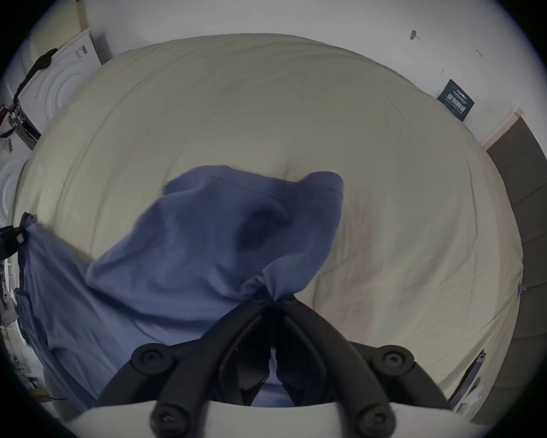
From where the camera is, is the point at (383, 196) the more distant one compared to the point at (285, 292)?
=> yep
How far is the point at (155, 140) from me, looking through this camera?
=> 6.2 inches
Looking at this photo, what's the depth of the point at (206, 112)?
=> 6.9 inches
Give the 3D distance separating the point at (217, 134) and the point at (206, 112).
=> 1.9 inches
